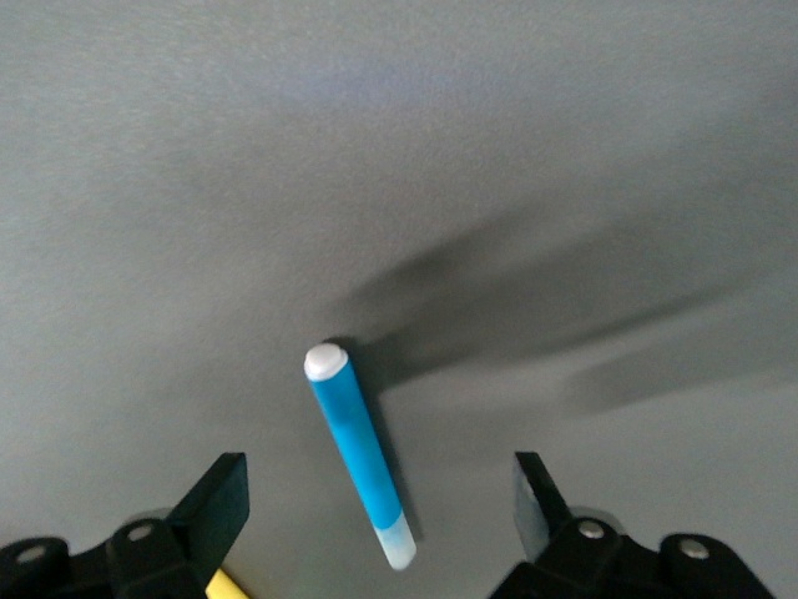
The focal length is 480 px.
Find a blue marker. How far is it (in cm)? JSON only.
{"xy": [328, 367], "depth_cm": 15.0}
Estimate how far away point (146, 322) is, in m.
0.162
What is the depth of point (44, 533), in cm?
26.7
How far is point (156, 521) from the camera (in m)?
0.111
